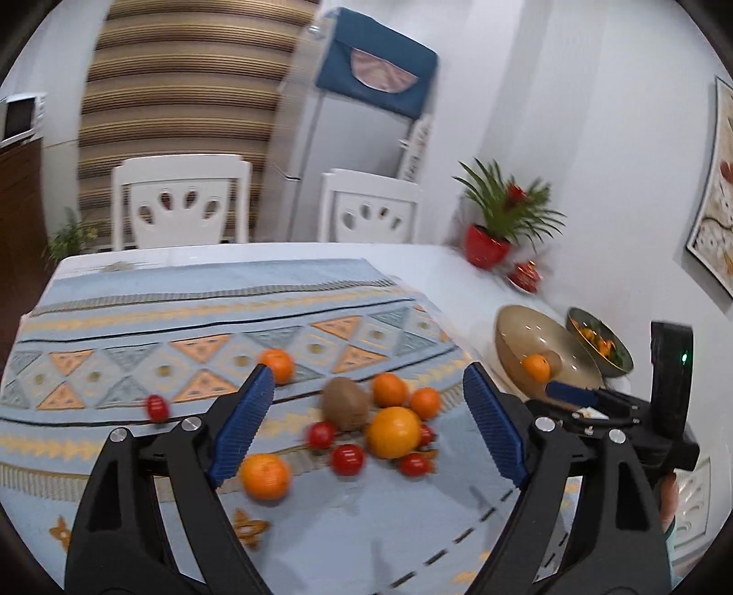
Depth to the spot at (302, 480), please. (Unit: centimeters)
21.8 centimeters
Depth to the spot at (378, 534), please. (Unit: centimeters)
18.7 centimeters
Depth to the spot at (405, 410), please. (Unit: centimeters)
26.9 centimeters
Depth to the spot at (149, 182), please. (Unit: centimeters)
48.1 centimeters
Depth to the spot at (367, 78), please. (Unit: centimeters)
92.7 centimeters
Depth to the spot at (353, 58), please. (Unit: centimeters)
84.0 centimeters
